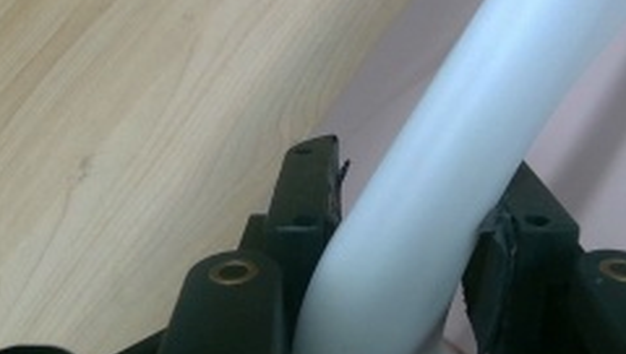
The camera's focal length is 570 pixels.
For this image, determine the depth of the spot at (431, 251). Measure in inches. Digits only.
3.4
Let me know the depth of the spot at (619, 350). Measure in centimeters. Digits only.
6.1
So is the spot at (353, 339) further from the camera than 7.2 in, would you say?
no
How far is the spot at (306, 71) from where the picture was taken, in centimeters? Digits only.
32.9
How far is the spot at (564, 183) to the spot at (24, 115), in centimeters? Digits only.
29.6
